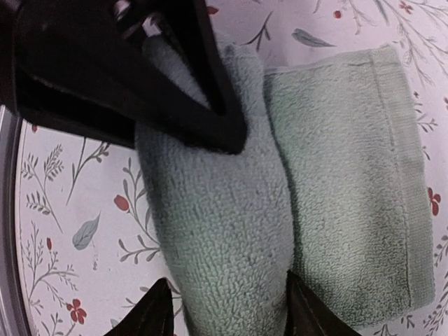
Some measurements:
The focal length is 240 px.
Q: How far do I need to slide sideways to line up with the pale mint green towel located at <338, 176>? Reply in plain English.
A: The horizontal offset in the image from the tool tip to the pale mint green towel located at <338, 176> is 4.7 cm right.
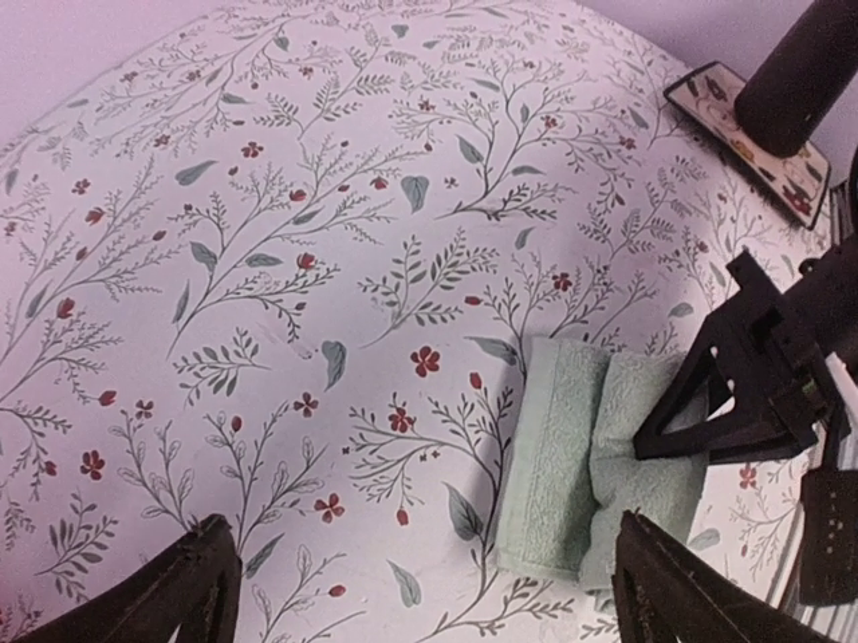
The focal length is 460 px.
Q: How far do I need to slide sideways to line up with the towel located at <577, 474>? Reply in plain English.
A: The horizontal offset in the image from the tool tip to the towel located at <577, 474> is 7.6 cm right.
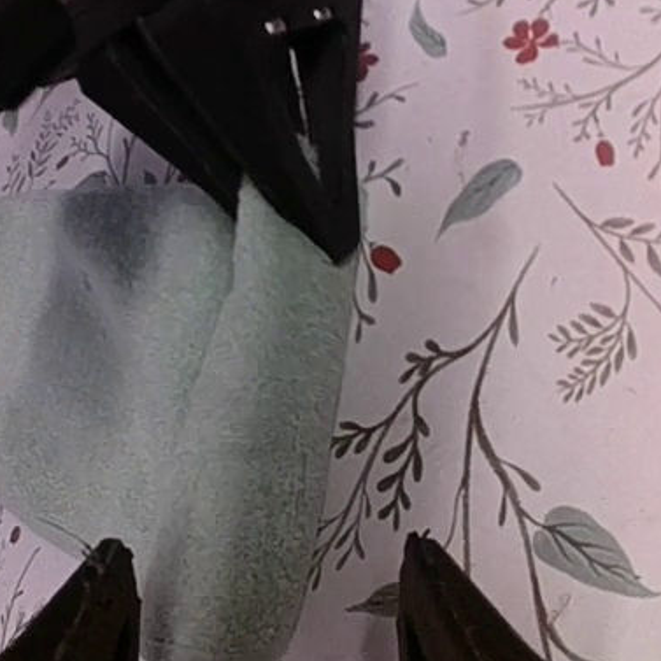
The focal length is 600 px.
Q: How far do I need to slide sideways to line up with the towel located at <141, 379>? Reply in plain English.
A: The horizontal offset in the image from the tool tip to the towel located at <141, 379> is 4.1 cm left.
